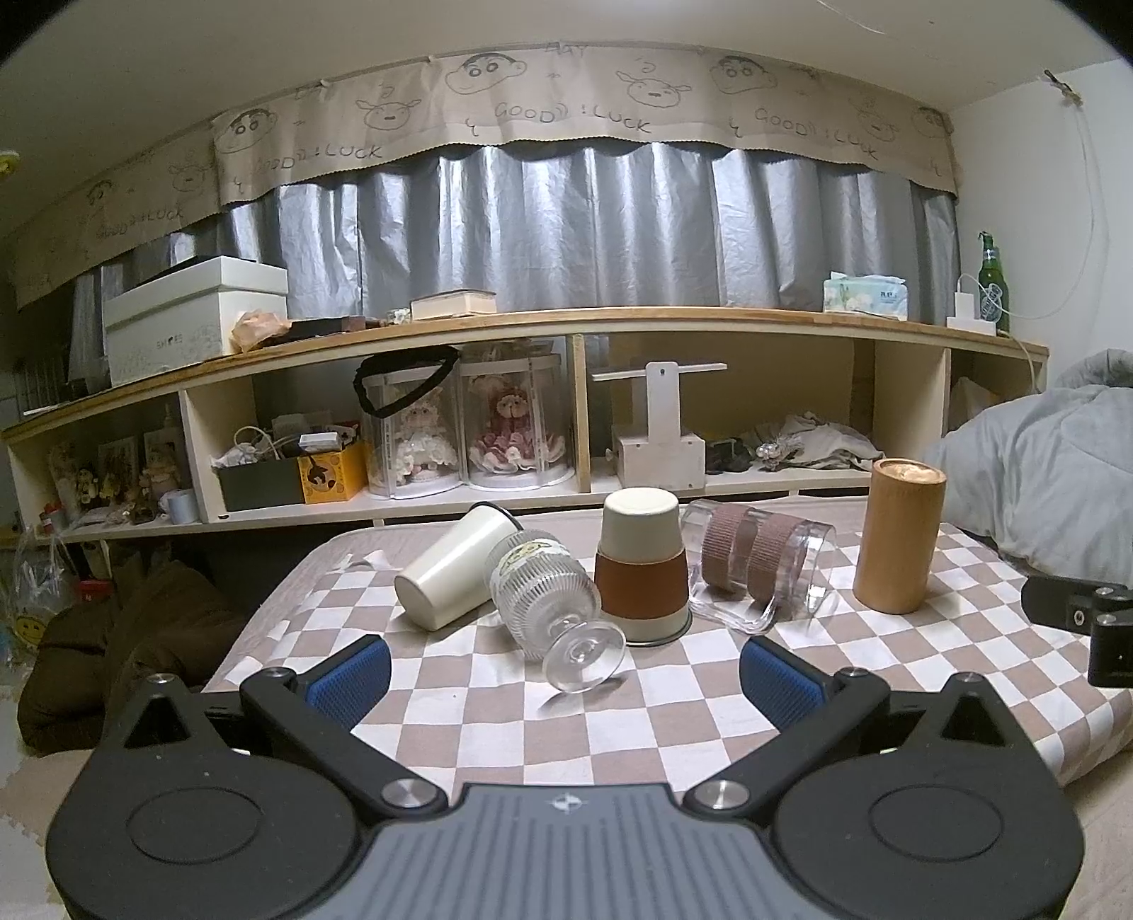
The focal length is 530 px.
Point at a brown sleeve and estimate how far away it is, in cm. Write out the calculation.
Pixel: (641, 566)
Edges: (598, 587), (688, 583)
Size in the image = sqrt((688 - 598)**2 + (587 - 583)**2) = 90 px
Actual size ~ 6.9 cm
Depth = focal length * actual size / size in the image = 530 * 6.9 / 90 = 40.6 cm
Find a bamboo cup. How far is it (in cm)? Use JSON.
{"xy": [900, 533], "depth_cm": 37.0}
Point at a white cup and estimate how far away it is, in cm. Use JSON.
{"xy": [453, 574], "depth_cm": 41.4}
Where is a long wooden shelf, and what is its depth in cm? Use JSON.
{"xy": [566, 323], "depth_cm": 73.6}
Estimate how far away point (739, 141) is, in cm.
89.3
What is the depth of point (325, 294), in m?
0.98
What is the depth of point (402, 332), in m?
0.73
